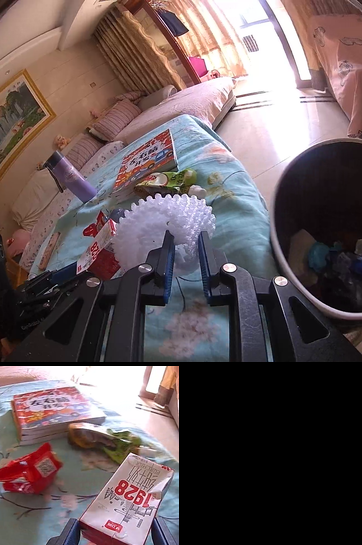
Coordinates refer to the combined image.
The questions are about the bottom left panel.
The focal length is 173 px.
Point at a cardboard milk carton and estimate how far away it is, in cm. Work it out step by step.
Position in the image: (131, 504)
Opposite edges: (99, 494), (155, 516)
Size in pixels = √((155 − 99)² + (516 − 494)²) = 60 px
True size ≈ 4.4 cm
Depth = focal length × true size ÷ size in pixels = 173 × 4.4 ÷ 60 = 12.7 cm
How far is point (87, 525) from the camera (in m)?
0.11
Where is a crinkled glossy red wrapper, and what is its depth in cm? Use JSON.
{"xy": [27, 473], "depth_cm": 16.2}
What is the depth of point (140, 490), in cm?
13.4
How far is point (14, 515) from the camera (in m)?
0.17
